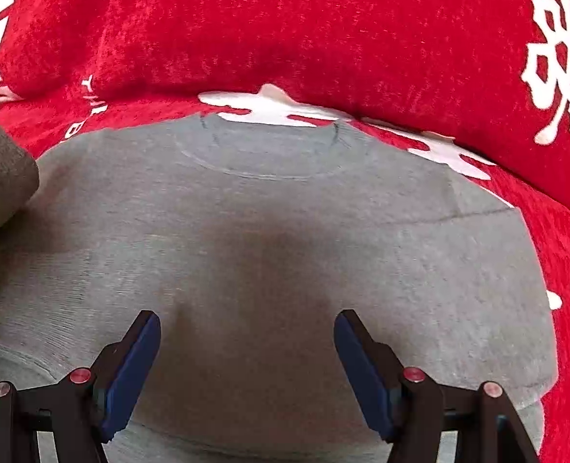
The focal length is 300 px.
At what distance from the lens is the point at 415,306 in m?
0.156

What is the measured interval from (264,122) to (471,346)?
0.256 meters

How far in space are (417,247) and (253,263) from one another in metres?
0.106

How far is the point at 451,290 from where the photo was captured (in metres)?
0.163

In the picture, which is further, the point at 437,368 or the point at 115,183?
the point at 115,183

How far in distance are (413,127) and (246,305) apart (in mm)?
257

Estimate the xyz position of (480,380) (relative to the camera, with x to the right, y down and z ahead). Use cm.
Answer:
(11.4, 8.1, 12.6)

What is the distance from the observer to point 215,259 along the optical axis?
0.167 meters

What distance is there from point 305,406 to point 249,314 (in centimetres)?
5.4

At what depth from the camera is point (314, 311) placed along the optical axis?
0.151 m

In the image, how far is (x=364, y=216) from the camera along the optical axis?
0.196 m

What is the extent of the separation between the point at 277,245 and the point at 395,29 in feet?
0.668

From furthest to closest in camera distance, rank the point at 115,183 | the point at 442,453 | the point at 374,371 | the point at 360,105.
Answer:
the point at 360,105 > the point at 115,183 > the point at 442,453 > the point at 374,371

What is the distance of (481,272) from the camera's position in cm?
17.2

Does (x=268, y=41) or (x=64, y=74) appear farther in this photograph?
(x=64, y=74)

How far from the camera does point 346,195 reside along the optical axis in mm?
208

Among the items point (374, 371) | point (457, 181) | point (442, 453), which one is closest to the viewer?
point (374, 371)

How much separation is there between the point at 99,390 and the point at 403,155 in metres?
0.263

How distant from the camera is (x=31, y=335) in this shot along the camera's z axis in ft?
0.388

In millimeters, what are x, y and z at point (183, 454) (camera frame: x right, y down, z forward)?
(-42, 101, 101)

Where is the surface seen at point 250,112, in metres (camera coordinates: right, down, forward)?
(-0.034, -0.127, 0.300)

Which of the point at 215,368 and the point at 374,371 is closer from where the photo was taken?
the point at 374,371

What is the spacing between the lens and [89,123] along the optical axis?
30.4 centimetres
